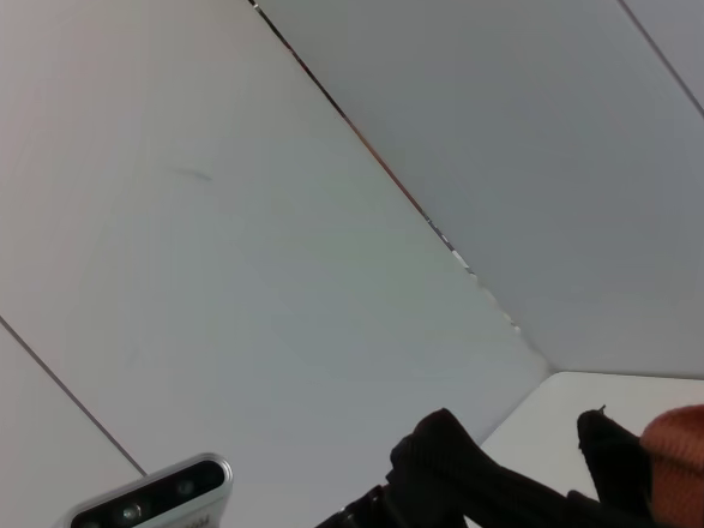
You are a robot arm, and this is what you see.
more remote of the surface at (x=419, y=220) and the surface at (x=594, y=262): the surface at (x=419, y=220)
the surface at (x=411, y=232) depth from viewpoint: 796 millimetres
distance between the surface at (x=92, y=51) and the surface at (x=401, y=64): 310 millimetres
